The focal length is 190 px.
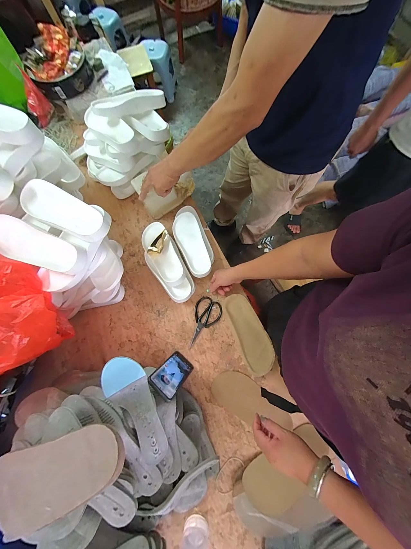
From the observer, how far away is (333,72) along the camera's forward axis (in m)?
0.360

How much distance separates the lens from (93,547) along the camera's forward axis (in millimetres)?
416

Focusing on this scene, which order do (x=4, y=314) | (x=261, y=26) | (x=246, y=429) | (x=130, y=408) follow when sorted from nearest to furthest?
(x=261, y=26)
(x=4, y=314)
(x=130, y=408)
(x=246, y=429)

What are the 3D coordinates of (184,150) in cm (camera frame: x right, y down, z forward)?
(-5.0, -29.8, 46.8)

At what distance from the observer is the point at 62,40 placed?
84.5 cm

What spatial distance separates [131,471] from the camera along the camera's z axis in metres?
0.392

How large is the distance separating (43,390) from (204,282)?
0.500 m

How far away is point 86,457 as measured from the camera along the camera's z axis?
316mm

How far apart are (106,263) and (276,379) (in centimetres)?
62.7

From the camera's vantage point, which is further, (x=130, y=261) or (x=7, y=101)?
(x=7, y=101)

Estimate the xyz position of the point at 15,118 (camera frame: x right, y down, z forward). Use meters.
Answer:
(-0.442, -0.364, 0.452)

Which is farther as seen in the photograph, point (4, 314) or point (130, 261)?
point (130, 261)

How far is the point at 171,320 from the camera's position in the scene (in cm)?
65.4

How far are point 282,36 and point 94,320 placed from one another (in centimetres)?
80.1

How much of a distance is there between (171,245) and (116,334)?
0.348 m

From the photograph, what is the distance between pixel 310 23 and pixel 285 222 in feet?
4.163

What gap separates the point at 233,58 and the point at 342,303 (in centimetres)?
76.4

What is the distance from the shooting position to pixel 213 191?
162.0 centimetres

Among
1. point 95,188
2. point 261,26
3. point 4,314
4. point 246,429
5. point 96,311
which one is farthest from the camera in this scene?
point 95,188

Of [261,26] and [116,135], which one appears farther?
[116,135]

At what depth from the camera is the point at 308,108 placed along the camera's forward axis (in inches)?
16.77

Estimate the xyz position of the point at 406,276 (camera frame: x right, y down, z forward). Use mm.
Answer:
(173, 2, 167)

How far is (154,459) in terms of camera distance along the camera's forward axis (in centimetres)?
40.6
